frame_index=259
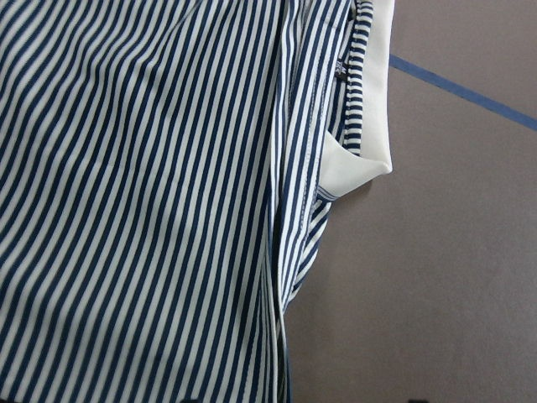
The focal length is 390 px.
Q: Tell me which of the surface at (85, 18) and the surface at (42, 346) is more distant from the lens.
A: The surface at (85, 18).
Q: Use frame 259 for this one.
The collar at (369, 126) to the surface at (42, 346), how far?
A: Around 223 millimetres.
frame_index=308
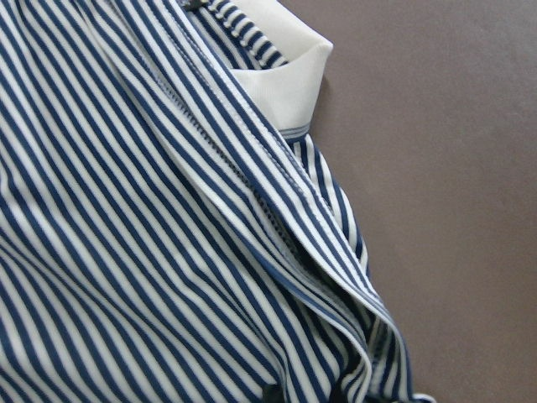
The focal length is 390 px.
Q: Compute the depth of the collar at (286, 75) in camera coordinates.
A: Around 178 millimetres.
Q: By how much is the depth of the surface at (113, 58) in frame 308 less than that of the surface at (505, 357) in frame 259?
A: 58 millimetres.
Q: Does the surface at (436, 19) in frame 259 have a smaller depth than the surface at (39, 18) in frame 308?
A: No.
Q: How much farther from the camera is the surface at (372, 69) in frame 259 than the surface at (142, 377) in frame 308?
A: 122 millimetres.
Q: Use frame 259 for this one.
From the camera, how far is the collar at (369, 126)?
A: Around 256 millimetres.
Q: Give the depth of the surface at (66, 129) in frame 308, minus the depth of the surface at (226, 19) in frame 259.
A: -77 millimetres.
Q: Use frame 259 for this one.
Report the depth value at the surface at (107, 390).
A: Around 186 millimetres.
